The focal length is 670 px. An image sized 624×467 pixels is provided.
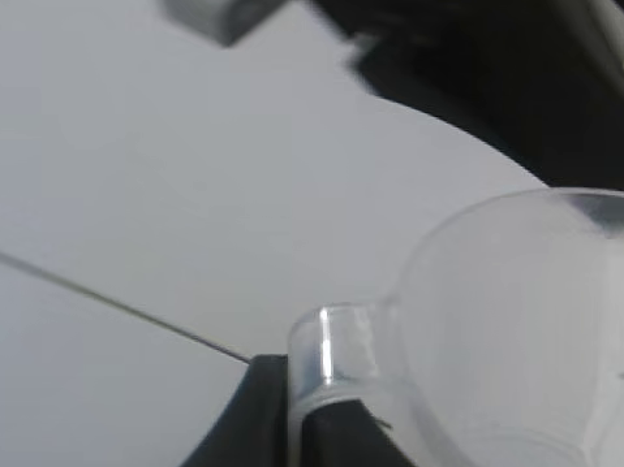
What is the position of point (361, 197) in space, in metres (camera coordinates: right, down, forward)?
(0.033, -0.024, 0.451)

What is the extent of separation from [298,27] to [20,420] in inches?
12.96

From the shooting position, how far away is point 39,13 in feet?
1.484

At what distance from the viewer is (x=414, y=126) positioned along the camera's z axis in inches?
19.44

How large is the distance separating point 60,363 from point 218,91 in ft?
0.677

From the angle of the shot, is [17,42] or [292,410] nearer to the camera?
[292,410]

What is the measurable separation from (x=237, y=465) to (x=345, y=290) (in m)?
0.336

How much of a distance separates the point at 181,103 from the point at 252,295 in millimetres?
144

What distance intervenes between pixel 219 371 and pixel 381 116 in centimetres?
22.2

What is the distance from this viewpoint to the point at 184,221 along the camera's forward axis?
41.2 cm

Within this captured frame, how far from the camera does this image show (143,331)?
37.7 centimetres

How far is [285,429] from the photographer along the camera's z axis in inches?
3.89

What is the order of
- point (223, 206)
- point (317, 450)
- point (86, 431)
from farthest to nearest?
1. point (223, 206)
2. point (86, 431)
3. point (317, 450)

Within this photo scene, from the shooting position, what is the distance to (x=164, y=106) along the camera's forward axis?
44.6cm

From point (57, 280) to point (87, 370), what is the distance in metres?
0.057

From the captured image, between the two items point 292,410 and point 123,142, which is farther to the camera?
point 123,142

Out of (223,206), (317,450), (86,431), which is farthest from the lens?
(223,206)

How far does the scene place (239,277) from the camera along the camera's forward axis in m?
0.402

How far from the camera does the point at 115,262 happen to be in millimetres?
391

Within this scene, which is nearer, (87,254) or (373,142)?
(87,254)

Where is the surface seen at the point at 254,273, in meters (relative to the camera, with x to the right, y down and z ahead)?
(-0.035, 0.024, 0.406)

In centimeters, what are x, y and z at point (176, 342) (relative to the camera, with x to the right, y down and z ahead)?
(-7.6, 6.2, 37.7)

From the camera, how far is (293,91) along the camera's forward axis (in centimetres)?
47.6
